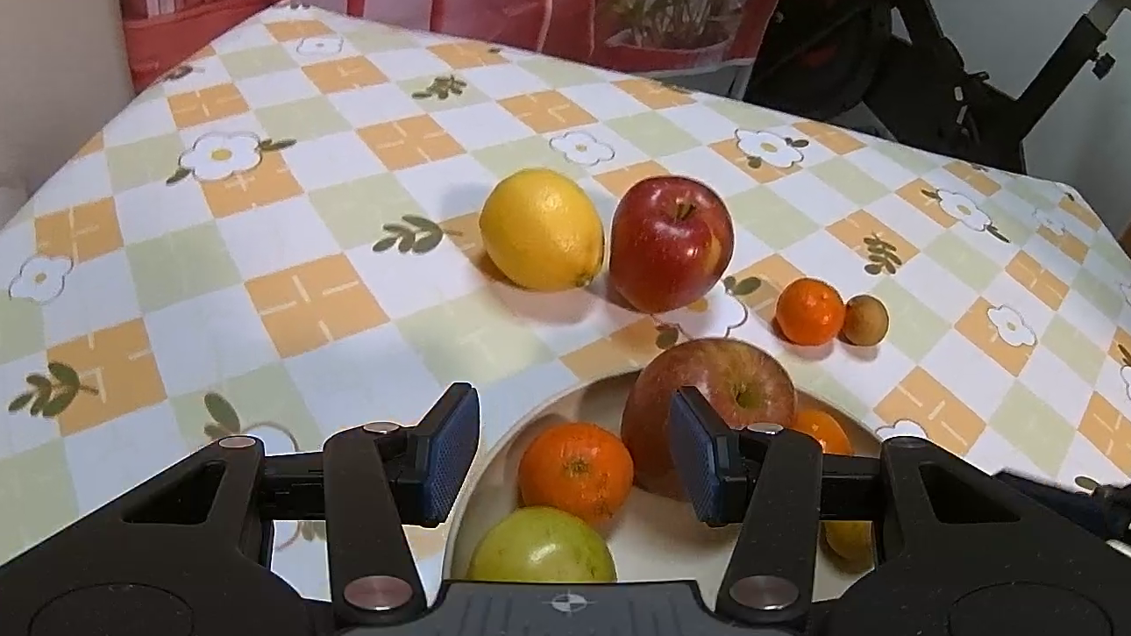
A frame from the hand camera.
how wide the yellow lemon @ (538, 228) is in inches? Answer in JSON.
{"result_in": 2.3}
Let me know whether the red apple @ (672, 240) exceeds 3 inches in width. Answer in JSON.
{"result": false}
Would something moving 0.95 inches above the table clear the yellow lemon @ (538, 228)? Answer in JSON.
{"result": false}
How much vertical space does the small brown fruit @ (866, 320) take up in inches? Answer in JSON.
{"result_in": 0.9}
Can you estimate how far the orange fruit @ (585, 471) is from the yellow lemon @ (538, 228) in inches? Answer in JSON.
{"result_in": 4.9}
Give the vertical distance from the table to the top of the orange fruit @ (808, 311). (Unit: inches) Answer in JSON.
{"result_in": 1.0}
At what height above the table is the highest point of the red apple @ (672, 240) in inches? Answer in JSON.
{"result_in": 2.2}
